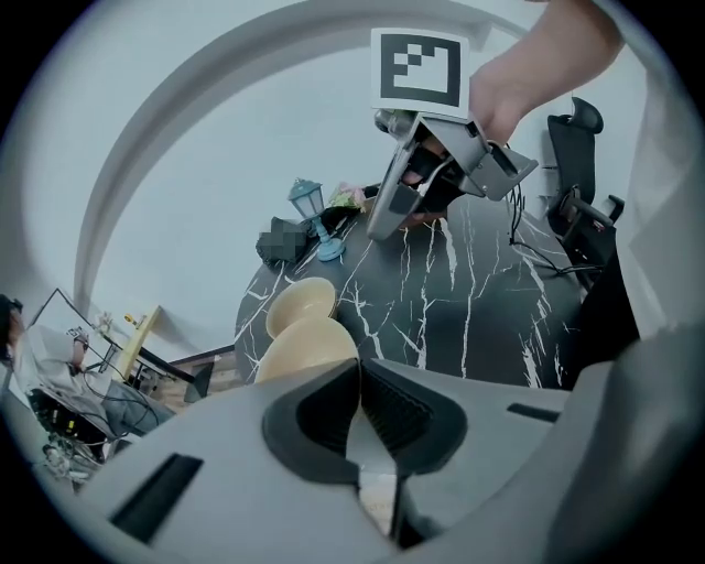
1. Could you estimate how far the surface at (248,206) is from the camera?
608 millimetres.
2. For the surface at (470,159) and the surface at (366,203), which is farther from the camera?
The surface at (366,203).
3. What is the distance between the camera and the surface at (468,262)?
257 millimetres.
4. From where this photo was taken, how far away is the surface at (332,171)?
594 millimetres.
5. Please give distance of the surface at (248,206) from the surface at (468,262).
797 millimetres.
